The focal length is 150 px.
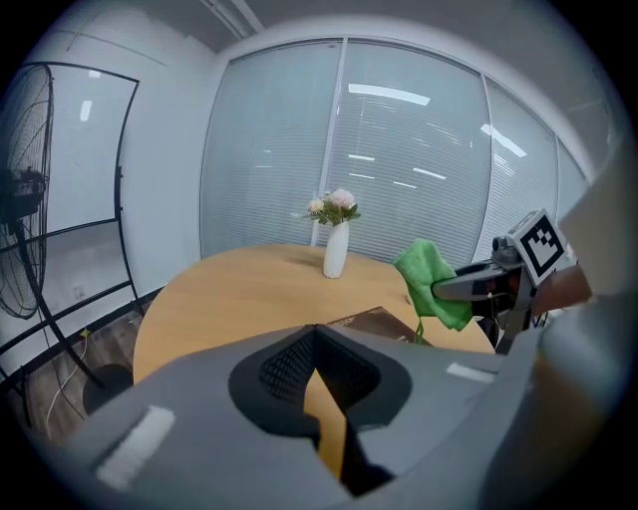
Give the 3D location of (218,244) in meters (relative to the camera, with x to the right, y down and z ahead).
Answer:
(-0.836, -0.074, 1.150)

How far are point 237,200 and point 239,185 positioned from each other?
0.366 feet

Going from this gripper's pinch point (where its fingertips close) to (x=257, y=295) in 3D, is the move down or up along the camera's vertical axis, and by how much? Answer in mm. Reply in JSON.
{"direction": "down", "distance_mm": 54}

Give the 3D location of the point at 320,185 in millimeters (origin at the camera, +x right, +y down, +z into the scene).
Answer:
(21, -408, 861)

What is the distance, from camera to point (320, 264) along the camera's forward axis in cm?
64.4

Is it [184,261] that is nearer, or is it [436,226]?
[436,226]

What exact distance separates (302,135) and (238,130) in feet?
1.776

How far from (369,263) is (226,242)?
1.083 meters

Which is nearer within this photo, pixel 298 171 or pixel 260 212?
pixel 298 171

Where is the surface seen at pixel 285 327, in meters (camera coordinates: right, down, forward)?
(-0.062, 0.147, 0.278)

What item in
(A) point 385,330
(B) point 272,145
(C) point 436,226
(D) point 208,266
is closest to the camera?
(A) point 385,330

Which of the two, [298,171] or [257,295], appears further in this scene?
[298,171]

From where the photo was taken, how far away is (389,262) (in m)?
0.895

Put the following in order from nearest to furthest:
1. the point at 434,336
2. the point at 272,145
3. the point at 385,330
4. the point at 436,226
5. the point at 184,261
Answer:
the point at 385,330, the point at 434,336, the point at 436,226, the point at 272,145, the point at 184,261

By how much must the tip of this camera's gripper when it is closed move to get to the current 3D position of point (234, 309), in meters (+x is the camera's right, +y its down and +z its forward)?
(-0.187, 0.069, 0.182)

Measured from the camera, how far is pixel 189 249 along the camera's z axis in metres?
1.159

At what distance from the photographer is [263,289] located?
38.9 centimetres

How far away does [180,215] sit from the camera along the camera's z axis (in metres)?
1.008

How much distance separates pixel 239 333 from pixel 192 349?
86 millimetres

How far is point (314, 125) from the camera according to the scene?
30.60 inches

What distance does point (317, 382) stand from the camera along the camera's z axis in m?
0.182

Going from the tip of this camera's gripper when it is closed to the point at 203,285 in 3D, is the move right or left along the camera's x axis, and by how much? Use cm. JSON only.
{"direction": "left", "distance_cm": 30.8}

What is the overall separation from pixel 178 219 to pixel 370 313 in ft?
5.018

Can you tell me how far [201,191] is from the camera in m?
1.071

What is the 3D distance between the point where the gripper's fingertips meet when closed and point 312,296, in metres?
0.298

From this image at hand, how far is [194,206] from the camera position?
1.093m

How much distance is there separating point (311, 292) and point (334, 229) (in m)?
0.214
